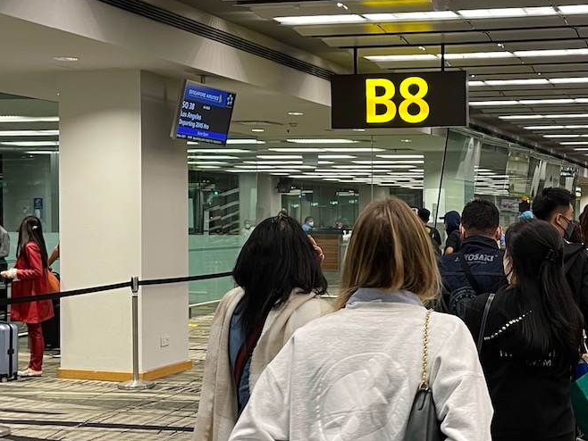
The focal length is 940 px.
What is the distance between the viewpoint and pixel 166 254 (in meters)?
11.5

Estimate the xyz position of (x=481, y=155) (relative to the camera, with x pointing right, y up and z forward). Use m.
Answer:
(4.48, 1.56, 22.30)

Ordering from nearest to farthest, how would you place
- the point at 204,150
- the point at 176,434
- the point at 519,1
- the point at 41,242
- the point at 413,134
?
the point at 176,434, the point at 519,1, the point at 41,242, the point at 204,150, the point at 413,134

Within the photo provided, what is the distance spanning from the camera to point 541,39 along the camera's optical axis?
37.0 ft

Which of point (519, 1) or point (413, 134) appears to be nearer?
point (519, 1)

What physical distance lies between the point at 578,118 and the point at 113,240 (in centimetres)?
1251

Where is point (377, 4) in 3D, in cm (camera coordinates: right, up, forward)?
(87, 222, 972)

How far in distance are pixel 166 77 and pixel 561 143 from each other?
18.6 m

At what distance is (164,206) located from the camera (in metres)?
11.4

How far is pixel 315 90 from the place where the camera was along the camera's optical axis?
14.0 m

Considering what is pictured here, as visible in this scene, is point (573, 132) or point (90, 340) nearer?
point (90, 340)

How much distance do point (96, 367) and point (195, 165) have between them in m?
3.98

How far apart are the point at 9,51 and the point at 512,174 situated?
18.3 metres

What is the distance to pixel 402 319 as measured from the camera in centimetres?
200

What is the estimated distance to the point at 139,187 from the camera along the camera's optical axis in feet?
35.3

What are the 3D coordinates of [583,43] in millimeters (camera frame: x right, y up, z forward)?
(3625, 2236, 11507)

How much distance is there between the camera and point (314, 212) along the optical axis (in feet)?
61.3

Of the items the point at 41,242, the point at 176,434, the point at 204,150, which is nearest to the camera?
the point at 176,434

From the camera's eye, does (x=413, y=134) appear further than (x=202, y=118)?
Yes

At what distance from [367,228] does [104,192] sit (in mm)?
9124

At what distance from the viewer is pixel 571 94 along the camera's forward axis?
16.1m

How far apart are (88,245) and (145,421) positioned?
124 inches

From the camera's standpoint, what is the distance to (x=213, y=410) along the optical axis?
319cm
